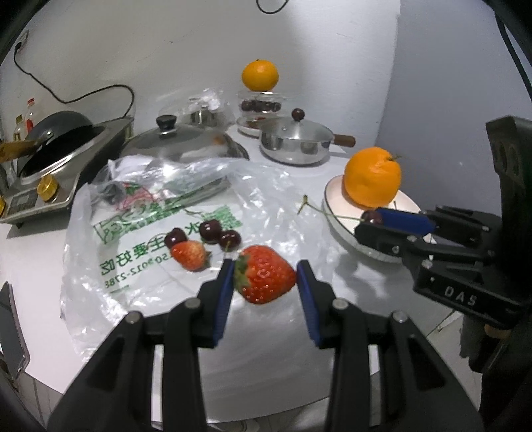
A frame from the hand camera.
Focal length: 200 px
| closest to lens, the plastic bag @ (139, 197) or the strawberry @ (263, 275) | strawberry |
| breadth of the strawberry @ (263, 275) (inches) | 1.2 |
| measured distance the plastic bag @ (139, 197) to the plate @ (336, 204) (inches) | 11.3 |
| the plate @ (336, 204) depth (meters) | 0.297 |
